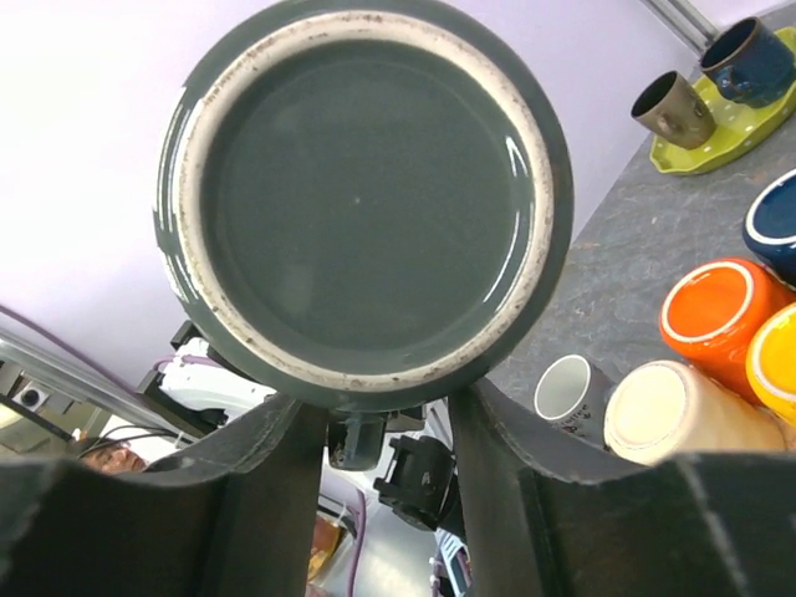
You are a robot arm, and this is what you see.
Sweeping your eyes across from the left edge, would the orange mug located at (717, 307) be seen before or after the midpoint? Return JSON.
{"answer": "after"}

Would the NumPy slice img[:, :img.shape[1] // 2] include the yellow mug located at (772, 348)? Return JSON.
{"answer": "no"}

